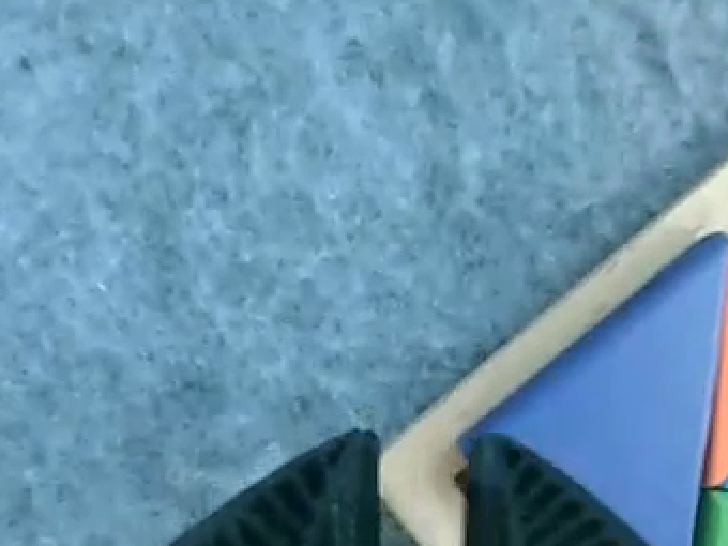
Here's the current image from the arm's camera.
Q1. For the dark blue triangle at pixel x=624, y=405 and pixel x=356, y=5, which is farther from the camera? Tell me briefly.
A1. Pixel x=356, y=5 is deeper.

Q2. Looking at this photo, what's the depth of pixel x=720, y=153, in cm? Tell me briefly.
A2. Estimated at 14.6 centimeters.

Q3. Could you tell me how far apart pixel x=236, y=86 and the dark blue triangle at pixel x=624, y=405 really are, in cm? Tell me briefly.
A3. Around 7.4 centimeters, point to point.

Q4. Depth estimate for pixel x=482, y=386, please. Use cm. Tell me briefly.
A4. I'd estimate 14.1 centimeters.

